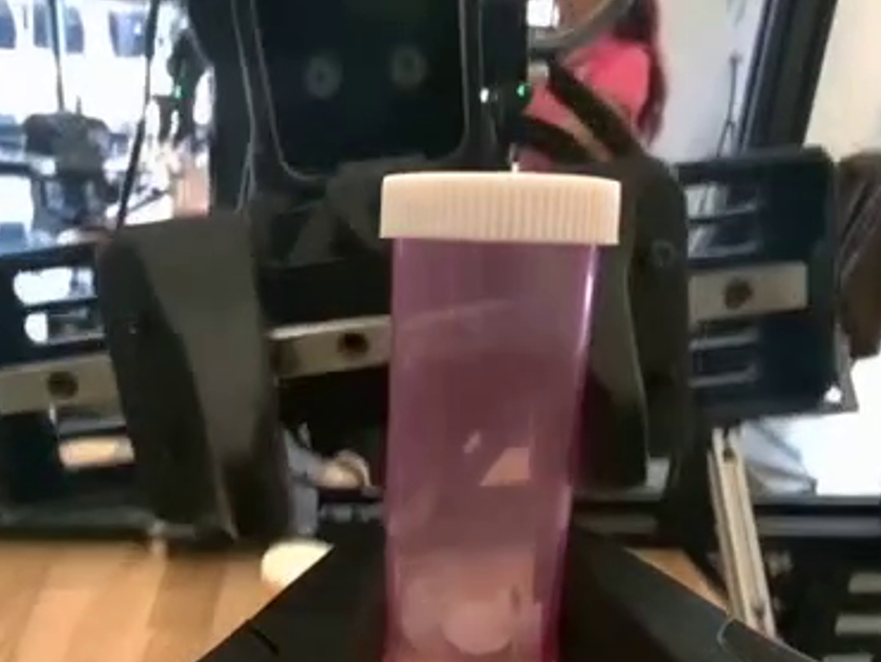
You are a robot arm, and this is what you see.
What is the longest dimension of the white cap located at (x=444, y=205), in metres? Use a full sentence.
The longest measurement of the white cap located at (x=444, y=205) is around 0.026 m.
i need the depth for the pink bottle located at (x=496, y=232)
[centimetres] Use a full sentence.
The pink bottle located at (x=496, y=232) appears at a camera distance of 8.3 cm.
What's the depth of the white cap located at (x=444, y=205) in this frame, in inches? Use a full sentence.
The white cap located at (x=444, y=205) is at a depth of 3.3 in.
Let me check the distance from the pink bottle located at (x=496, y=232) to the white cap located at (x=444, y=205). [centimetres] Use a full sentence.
The distance of the pink bottle located at (x=496, y=232) from the white cap located at (x=444, y=205) is about 0.6 cm.
